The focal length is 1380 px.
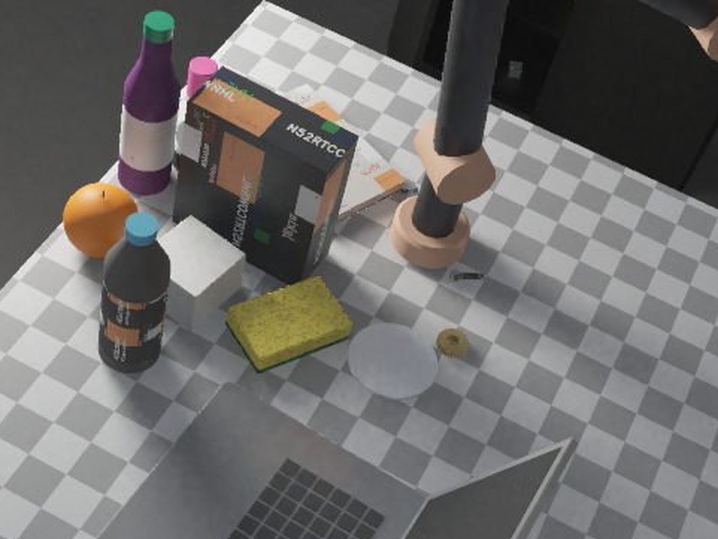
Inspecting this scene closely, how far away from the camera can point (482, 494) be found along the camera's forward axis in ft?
4.082

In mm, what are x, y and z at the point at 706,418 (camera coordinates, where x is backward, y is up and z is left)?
(-1497, -161, -374)

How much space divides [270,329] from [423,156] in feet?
0.811

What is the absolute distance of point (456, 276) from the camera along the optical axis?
5.072 ft

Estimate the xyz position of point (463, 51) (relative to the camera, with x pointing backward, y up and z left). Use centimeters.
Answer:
(-132.8, 21.0, -10.0)

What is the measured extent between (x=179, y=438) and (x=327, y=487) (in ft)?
0.496

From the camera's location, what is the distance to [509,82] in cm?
287.3

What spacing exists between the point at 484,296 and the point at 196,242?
33.3 cm

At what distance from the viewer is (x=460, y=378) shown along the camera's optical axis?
1469 millimetres

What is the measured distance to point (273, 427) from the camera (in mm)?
1372

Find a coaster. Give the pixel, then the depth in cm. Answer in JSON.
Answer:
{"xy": [393, 362], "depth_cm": 146.2}

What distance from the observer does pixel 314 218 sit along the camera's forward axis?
55.71 inches

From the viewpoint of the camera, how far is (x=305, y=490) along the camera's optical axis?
4.371 feet

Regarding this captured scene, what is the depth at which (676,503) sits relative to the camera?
4.655ft
